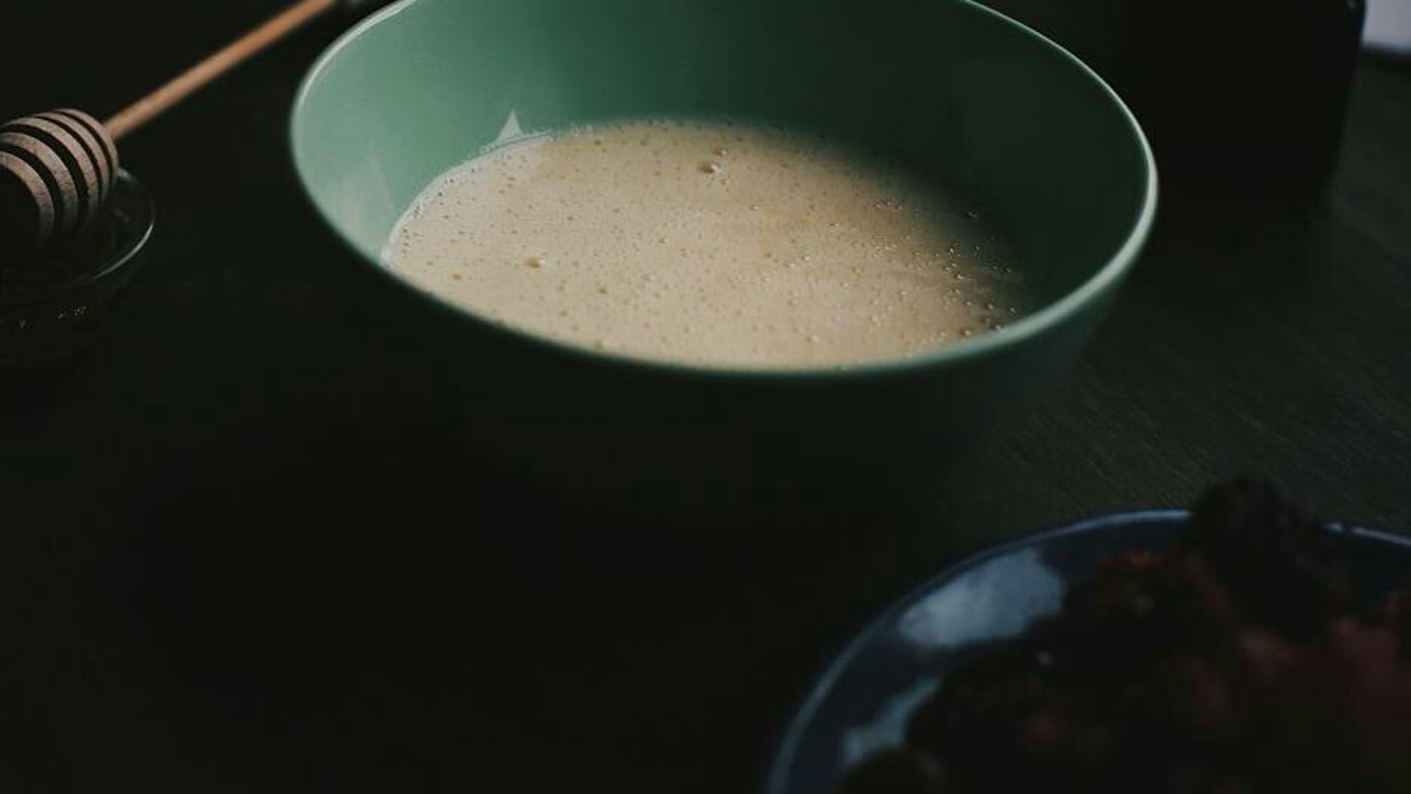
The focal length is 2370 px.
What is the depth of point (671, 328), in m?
0.539
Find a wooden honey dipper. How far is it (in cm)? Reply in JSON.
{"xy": [81, 147], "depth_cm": 57.3}
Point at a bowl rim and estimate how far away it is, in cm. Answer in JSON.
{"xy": [709, 371], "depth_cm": 46.0}
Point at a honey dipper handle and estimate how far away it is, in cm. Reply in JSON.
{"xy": [261, 37], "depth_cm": 67.4}
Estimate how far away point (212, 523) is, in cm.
53.5
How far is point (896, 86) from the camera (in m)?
0.608
